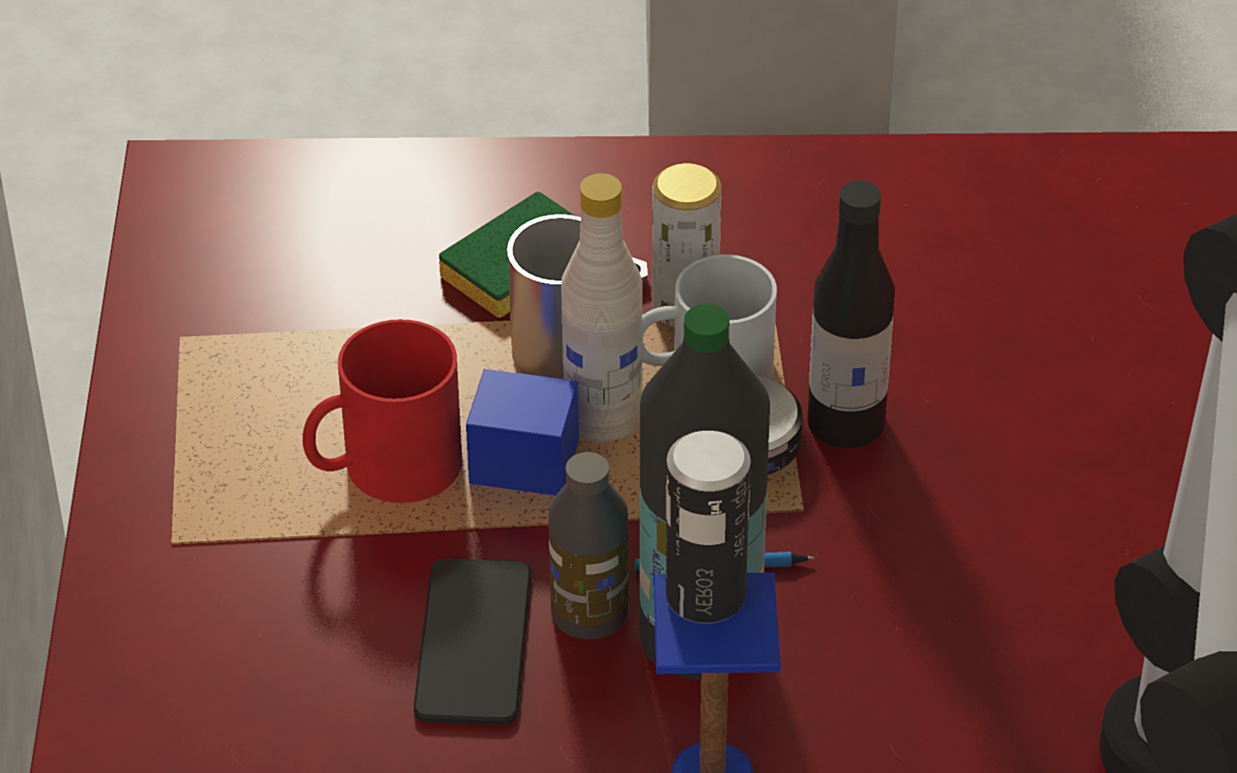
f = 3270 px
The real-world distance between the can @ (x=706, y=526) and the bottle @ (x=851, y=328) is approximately thirty-eight centimetres.
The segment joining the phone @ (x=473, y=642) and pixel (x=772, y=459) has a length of twenty-eight centimetres.
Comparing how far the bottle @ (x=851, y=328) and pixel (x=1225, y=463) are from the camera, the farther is the bottle @ (x=851, y=328).
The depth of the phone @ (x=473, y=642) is two hundred thirty-five centimetres.
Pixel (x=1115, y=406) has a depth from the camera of two hundred fifty-three centimetres.
